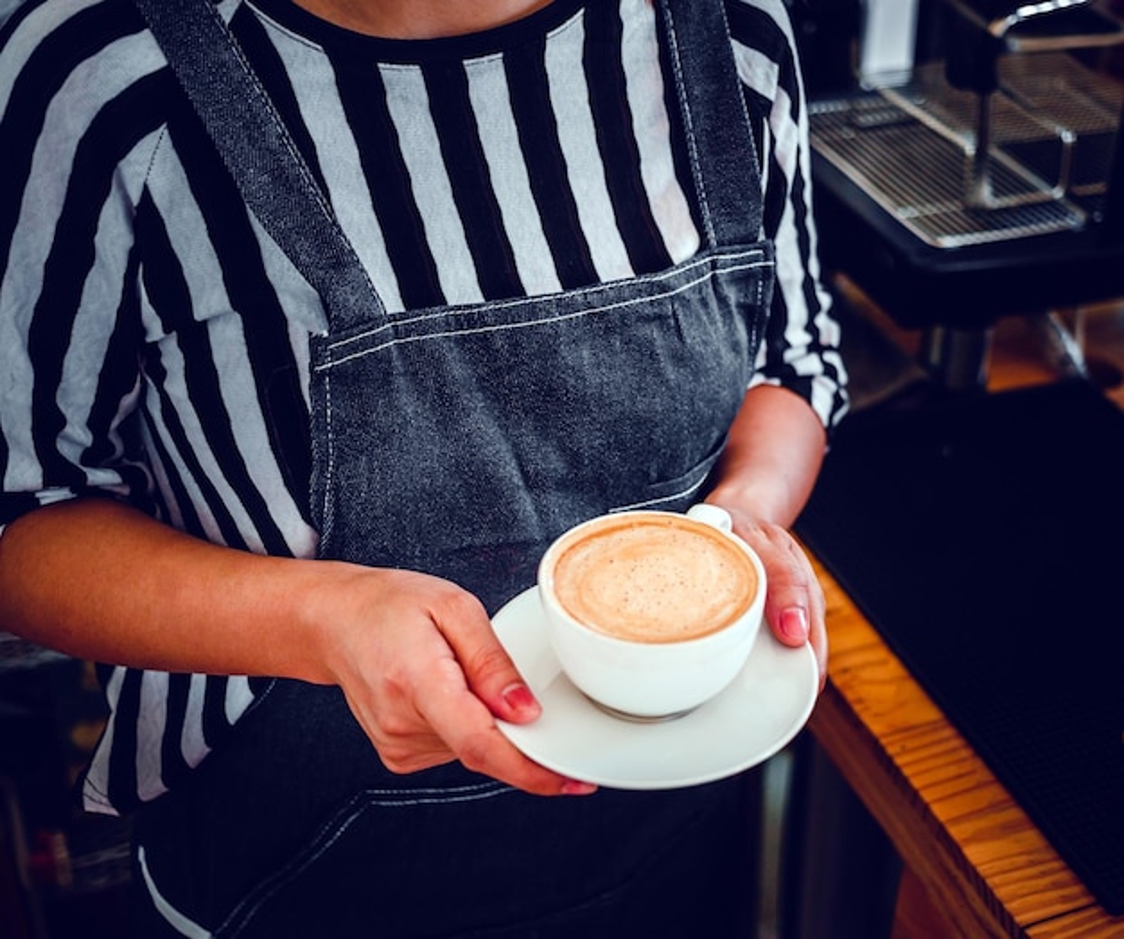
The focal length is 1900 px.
From where the camera stands, is the point at x=496, y=397 or the white saucer @ x=654, y=744 closer?
1) the white saucer @ x=654, y=744 2) the point at x=496, y=397

1

So which is further, the white cup @ x=650, y=622 or the point at x=1008, y=645?
1) the white cup @ x=650, y=622 2) the point at x=1008, y=645

2

what depth is the point at x=783, y=600 at
1) 12.3in 2) 21.2in 3) 36.4in

3

How much distance separates the camera from the point at x=562, y=589?
1) 54.1in 2) 35.0in

2

